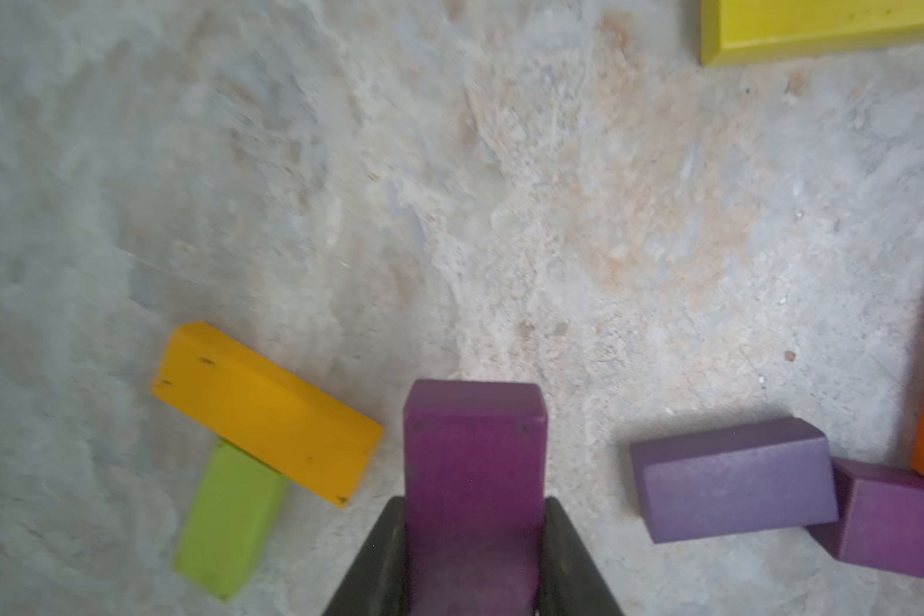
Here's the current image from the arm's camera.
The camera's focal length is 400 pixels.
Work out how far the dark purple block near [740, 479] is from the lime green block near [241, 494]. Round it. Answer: 18 cm
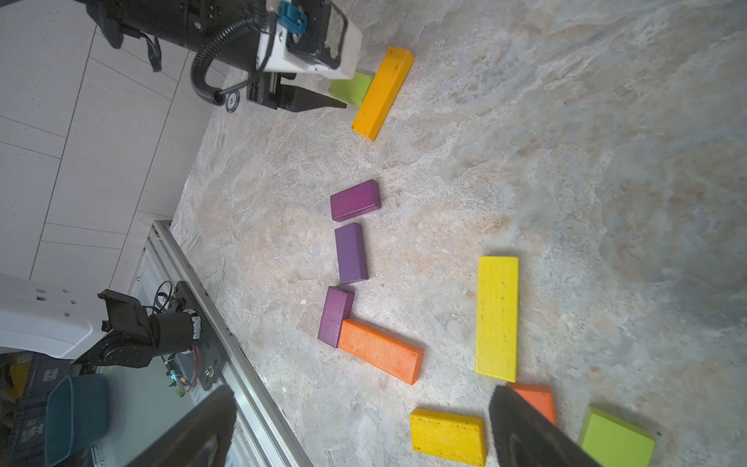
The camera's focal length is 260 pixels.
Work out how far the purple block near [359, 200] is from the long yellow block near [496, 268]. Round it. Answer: 16 cm
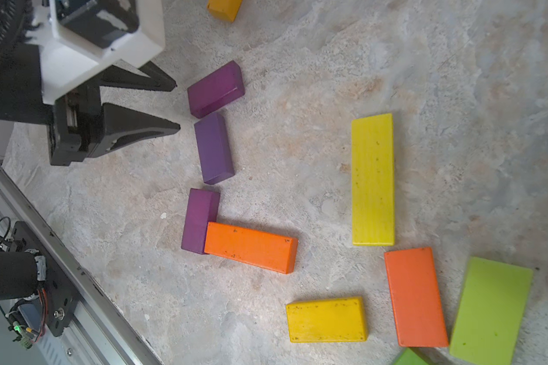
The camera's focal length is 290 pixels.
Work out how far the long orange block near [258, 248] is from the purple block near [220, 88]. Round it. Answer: 16 cm
